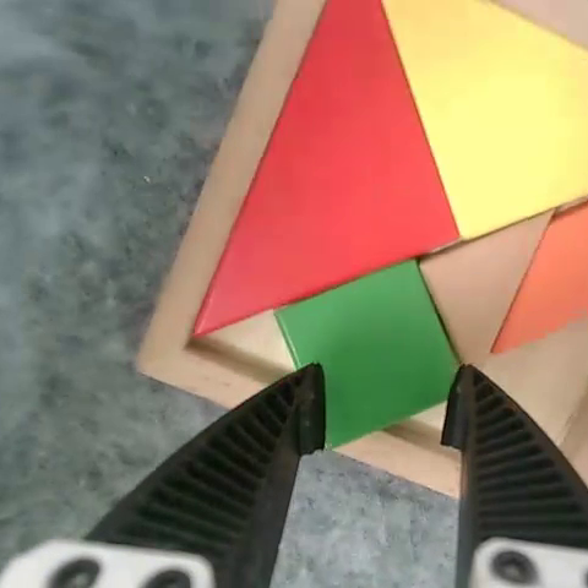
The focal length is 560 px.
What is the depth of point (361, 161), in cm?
13.0
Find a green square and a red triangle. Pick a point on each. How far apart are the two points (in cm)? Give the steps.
Green square: at (369, 331), depth ≈ 13.7 cm
Red triangle: at (326, 185), depth ≈ 13.1 cm
Offset across the image ≈ 3.6 cm
Depth offset = 13.7 − 13.1 = 0.6 cm
Straight-line distance = √(offset across the image² + depth offset²) = √(3.6² + 0.6²) = 3.6 cm
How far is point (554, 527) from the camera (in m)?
0.082
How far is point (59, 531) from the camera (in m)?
0.160
